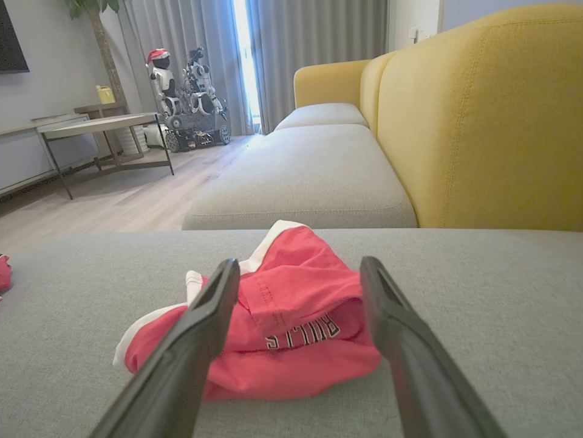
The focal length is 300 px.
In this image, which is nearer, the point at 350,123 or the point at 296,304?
the point at 296,304

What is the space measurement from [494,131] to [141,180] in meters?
2.425

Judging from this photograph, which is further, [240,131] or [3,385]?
[240,131]

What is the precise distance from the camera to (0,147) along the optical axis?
77.52 inches

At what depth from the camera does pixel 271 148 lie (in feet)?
3.791

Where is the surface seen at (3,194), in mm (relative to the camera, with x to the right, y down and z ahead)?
(-1925, -168, 1971)

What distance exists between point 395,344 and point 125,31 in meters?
4.727

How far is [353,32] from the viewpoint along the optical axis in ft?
11.057

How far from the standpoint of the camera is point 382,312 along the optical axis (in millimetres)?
80

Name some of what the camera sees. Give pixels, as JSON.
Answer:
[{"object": "garment", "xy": [295, 329]}]

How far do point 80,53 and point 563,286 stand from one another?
4.067 metres

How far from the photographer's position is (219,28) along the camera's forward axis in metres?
3.565

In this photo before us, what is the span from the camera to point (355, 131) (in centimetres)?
139.7

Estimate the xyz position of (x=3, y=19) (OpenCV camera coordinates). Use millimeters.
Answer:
(-2179, -1516, 2252)

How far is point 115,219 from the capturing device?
1.693 meters

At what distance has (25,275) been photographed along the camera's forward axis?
0.450 meters

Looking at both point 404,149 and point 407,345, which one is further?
point 404,149

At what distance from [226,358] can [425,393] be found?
0.602ft
